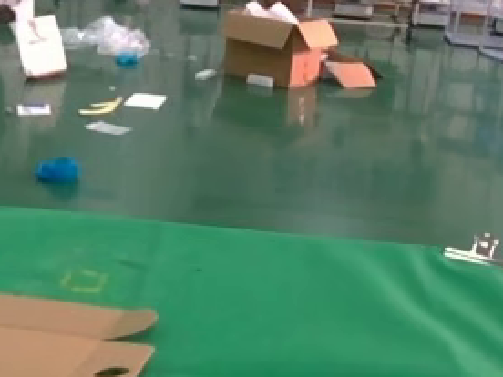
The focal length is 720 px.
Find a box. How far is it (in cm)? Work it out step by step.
Pixel: (272, 48)
Edge pixels: (226, 45), (322, 55)
Span in the image = sqrt((322 - 226)**2 + (55 - 45)**2) = 97 px
Actual span ~ 59.5 cm
Distance from the camera = focal length * actual span / span in the image = 720 * 59.5 / 97 = 441.6 cm
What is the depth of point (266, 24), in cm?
424.5
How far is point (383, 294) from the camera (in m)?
0.69
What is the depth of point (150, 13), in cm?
611.0
